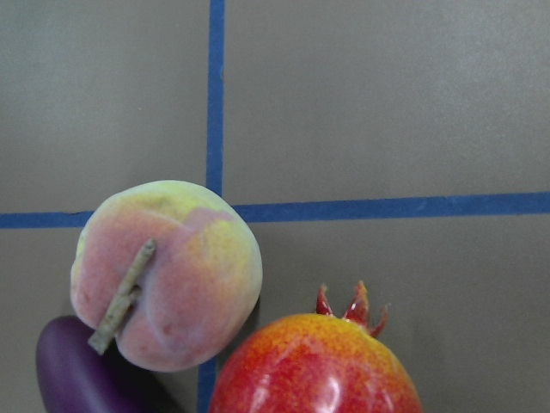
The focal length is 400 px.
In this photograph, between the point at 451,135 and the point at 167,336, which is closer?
the point at 167,336

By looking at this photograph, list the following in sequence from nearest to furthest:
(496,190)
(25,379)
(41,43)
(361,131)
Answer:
(496,190) → (361,131) → (25,379) → (41,43)

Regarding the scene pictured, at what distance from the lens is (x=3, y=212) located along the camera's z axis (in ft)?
0.86

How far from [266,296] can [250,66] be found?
0.429 feet

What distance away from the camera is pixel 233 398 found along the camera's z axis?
0.461 ft

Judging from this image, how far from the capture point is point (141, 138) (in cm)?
24.2

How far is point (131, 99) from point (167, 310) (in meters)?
0.15

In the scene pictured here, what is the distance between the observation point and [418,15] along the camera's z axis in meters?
0.21

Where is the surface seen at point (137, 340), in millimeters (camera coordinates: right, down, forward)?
(-55, 54, 157)

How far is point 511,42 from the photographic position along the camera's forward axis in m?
0.20

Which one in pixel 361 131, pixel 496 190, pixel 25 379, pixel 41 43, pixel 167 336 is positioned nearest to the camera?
pixel 167 336

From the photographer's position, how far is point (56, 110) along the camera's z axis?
0.26 metres

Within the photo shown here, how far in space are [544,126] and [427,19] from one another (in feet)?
0.26

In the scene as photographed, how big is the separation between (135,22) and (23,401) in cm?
24.4

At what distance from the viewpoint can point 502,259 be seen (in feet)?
0.59

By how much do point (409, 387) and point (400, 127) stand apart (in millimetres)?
122

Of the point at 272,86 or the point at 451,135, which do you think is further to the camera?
the point at 272,86

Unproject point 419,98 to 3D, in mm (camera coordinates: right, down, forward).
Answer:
(74, -54, 202)

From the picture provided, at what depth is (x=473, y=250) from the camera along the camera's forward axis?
183 mm

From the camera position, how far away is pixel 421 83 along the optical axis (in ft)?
0.67

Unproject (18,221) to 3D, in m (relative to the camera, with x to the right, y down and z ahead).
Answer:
(-0.167, 0.011, 0.257)

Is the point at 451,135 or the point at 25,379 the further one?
the point at 25,379

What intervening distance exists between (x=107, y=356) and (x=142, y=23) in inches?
7.97
